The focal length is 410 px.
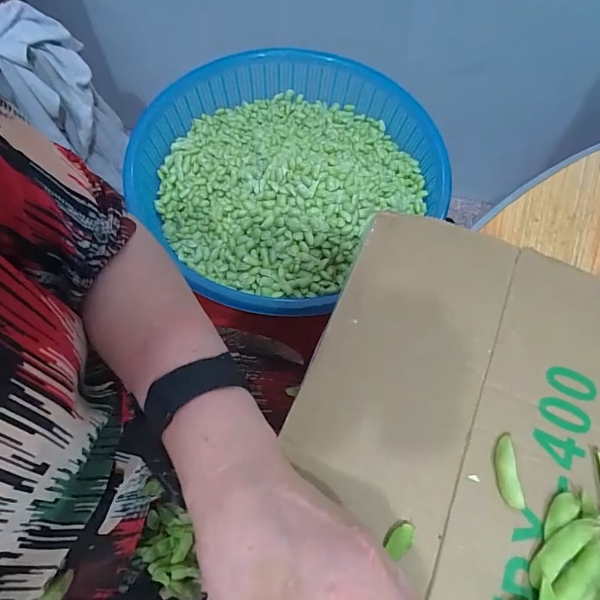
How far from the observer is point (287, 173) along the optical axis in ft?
1.527

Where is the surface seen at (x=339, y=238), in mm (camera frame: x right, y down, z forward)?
(44, -69, 462)

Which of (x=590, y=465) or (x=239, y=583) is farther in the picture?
(x=590, y=465)

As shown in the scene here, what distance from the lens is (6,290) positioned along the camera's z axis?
0.203 meters

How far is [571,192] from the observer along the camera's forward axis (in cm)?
35.8

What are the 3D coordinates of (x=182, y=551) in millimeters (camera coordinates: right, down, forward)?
(-126, 270, 439)

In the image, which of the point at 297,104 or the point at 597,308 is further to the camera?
the point at 297,104

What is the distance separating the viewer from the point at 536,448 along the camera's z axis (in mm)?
272

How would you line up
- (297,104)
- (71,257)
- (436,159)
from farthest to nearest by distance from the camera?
1. (297,104)
2. (436,159)
3. (71,257)

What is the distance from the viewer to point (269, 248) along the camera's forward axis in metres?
0.475

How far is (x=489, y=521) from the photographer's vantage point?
255 mm

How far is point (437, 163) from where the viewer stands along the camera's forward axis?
55.6 cm

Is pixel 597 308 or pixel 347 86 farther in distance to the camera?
pixel 347 86

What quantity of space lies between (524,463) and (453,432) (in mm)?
49

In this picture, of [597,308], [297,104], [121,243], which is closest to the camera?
[121,243]

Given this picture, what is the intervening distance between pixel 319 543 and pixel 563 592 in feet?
0.525

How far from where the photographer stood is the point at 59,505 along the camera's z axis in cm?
28.7

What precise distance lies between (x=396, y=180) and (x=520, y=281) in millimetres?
294

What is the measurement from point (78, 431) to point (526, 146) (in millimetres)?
1281

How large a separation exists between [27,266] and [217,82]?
18.38 inches

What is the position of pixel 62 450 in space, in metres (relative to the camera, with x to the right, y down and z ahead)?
(-0.145, 0.091, 0.249)

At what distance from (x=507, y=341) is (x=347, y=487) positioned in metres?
0.155

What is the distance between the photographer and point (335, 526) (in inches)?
7.55
